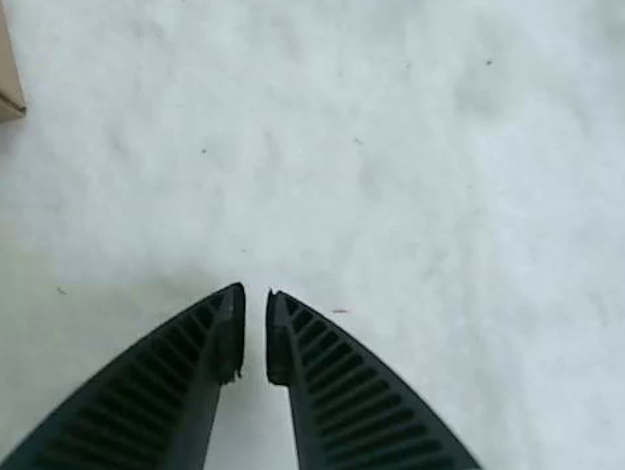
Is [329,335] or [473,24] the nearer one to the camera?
[329,335]

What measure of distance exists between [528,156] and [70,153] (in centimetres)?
11.8

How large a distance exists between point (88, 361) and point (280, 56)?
9.2 centimetres

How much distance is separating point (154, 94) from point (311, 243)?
2.20 inches

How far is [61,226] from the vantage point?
0.148 meters

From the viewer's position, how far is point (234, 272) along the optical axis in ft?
0.495

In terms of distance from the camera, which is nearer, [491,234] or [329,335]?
[329,335]

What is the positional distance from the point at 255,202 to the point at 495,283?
6.5 centimetres

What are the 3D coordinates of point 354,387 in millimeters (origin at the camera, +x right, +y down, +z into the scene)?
(7, 27, 106)

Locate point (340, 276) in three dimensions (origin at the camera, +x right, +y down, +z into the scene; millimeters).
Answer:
(7, 11, 152)

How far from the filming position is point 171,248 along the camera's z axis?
150 millimetres

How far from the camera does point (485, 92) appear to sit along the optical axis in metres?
0.161

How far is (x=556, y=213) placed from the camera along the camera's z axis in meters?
0.159

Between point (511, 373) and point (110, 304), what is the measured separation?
103mm

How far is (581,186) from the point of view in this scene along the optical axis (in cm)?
16.0

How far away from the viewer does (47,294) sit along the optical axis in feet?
0.479

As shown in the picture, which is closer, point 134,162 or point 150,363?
point 150,363

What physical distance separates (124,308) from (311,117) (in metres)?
0.068

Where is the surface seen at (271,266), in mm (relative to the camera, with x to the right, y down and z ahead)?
(-10, 8, 152)

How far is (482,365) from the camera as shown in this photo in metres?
0.154

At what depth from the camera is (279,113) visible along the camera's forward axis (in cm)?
15.6
